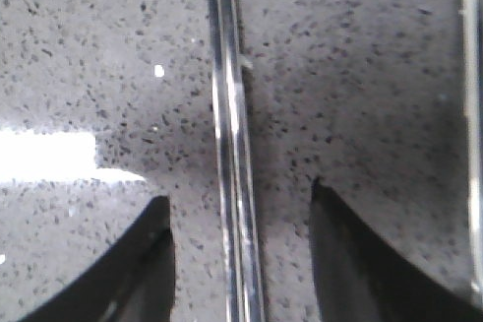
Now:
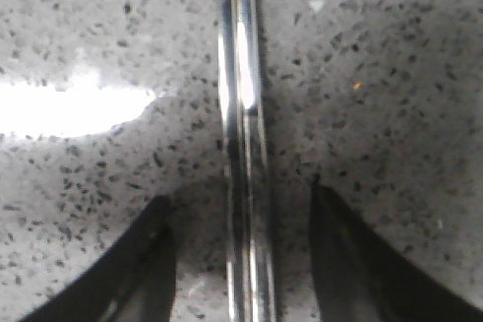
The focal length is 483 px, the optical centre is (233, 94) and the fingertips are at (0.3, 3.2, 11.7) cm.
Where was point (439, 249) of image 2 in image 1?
[379, 186]
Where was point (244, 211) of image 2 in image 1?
[231, 163]
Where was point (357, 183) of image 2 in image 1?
[314, 135]
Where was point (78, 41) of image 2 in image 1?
[107, 31]
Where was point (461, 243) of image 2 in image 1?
[396, 181]
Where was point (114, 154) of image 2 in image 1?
[133, 116]
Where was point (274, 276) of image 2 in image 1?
[256, 211]
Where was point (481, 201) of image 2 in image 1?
[407, 147]
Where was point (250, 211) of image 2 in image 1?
[236, 163]
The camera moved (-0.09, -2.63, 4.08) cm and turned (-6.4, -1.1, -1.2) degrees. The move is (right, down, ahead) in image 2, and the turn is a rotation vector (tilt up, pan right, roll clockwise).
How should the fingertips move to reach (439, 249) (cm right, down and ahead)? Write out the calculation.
Match in image 1: (379, 186)
Lens distortion: small
Corrected for the turn = (379, 186) rotated by (6.4, 1.1, 1.2) degrees = (385, 134)
Disparity in y = 134 - 249 = -115 px
Pixels from centre = 134 - 94 = 40 px
Depth = (focal length * move down - pixels from centre * move ahead) / disparity = (483 * (-2.63) - 40 * 4.08) / (-115) = (-1270.29 - 163.2) / (-115) = -1433.49 / (-115) = 12.5 cm
Right of the camera = (x - centre x) * depth / focal length = (439 - 233) * 12.5 / 483 = 5.3 cm
Down from the camera = (y - centre y) * depth / focal length = (249 - 94) * 12.5 / 483 = 4.0 cm
Offset = (right, down, depth) - fingertips = (5.3, 4.0, 12.5) - (0.3, 3.2, 11.7) = (5.0, 0.8, 0.8) cm
Would the fingertips close on that exact spot? maybe
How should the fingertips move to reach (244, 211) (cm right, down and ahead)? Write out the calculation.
Match in image 1: (231, 163)
Lens distortion: small
Corrected for the turn = (231, 163) rotated by (6.4, 1.1, 1.2) degrees = (239, 109)
Disparity in y = 109 - 211 = -102 px
Pixels from centre = 109 - 94 = 15 px
Depth = (focal length * move down - pixels from centre * move ahead) / disparity = (483 * (-2.63) - 15 * 4.08) / (-102) = (-1270.29 - 61.2) / (-102) = -1331.49 / (-102) = 13.1 cm
Right of the camera = (x - centre x) * depth / focal length = (244 - 233) * 13.1 / 483 = 0.3 cm
Down from the camera = (y - centre y) * depth / focal length = (211 - 94) * 13.1 / 483 = 3.2 cm
Offset = (right, down, depth) - fingertips = (0.3, 3.2, 13.1) - (0.3, 3.2, 11.7) = (0.0, 0.0, 1.4) cm
Would the fingertips close on that exact spot? maybe
